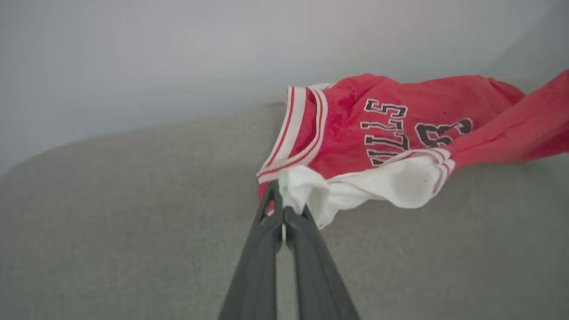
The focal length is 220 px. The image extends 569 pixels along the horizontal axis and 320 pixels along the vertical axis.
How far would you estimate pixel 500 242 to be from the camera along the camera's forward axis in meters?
0.217

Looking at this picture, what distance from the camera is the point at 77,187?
0.816 ft

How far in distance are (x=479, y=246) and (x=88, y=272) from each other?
402 millimetres

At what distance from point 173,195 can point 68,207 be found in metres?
0.117

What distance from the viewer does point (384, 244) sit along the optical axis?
0.222 metres

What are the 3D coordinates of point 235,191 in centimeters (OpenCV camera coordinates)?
(-5.6, 4.5, 25.8)

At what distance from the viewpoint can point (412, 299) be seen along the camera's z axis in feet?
0.651

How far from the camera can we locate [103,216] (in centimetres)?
23.6

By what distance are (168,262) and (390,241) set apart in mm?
229

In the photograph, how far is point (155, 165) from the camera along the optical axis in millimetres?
276

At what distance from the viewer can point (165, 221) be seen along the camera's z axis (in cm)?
23.8

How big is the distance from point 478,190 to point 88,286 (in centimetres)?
43.3

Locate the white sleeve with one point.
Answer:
(391,184)

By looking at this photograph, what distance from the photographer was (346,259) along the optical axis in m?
0.217

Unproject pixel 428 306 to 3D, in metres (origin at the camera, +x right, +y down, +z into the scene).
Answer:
(0.137, 0.144, 0.195)
